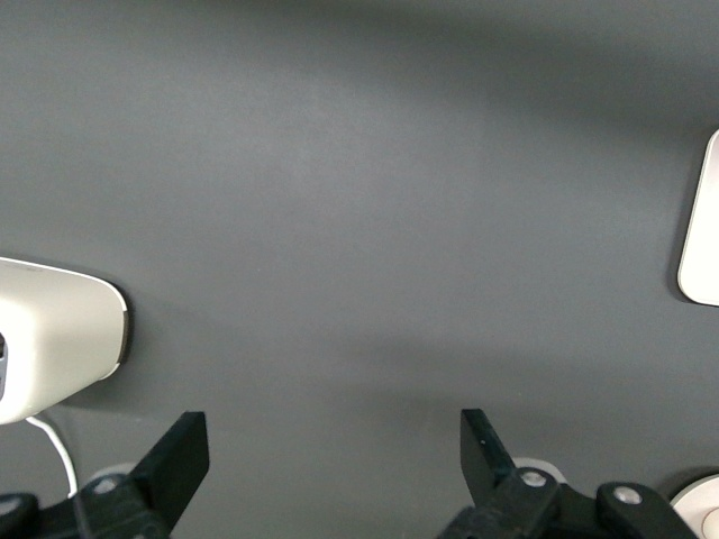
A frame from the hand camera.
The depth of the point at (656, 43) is 20 in.
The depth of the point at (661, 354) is 22 in.
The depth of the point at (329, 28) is 20 in.
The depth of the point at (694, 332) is 22 in.
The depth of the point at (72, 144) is 21 in.
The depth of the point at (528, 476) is 4 in.
